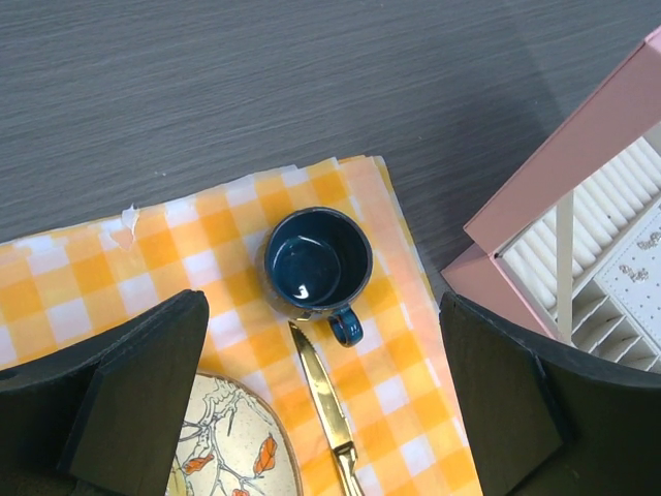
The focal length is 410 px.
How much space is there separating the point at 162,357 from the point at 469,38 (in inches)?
18.38

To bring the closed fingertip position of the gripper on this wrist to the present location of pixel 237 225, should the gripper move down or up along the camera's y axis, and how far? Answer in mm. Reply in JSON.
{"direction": "up", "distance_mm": 38}

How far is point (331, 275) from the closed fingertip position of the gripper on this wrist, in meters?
0.190

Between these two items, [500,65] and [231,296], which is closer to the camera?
[231,296]

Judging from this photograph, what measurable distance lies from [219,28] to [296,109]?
0.105 m

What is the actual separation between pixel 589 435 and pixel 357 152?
336 millimetres

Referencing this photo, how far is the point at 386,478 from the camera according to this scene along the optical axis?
1.039 feet

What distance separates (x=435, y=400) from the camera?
33.8 centimetres

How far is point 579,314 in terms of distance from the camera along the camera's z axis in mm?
316

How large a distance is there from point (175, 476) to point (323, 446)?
108 mm

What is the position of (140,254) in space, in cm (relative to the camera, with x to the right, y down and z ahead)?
(-14.7, 0.4, 31.3)

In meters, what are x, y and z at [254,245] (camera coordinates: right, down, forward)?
(-0.063, -0.004, 0.333)

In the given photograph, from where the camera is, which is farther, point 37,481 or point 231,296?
point 231,296

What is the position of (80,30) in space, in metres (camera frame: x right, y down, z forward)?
(-0.216, -0.189, 0.344)

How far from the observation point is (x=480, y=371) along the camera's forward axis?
110 mm

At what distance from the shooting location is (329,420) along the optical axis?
0.316 m

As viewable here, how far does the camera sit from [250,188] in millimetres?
342

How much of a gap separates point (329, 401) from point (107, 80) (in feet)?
1.065

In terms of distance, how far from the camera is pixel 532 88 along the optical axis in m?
0.446

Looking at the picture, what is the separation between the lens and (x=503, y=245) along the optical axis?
0.296 m

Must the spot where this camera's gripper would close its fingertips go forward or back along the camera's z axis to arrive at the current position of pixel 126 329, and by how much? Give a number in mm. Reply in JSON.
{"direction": "back", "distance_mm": 48}

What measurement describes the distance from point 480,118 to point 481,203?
94 mm

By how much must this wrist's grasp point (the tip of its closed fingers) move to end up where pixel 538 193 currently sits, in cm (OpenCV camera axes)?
(12.0, -5.0, 7.7)

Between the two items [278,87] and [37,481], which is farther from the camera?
[278,87]

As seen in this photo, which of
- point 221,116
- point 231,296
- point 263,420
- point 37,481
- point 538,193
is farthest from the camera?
point 221,116

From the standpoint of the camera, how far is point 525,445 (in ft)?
0.283

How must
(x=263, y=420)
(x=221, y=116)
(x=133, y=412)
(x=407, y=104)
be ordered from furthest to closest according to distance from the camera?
(x=407, y=104), (x=221, y=116), (x=263, y=420), (x=133, y=412)
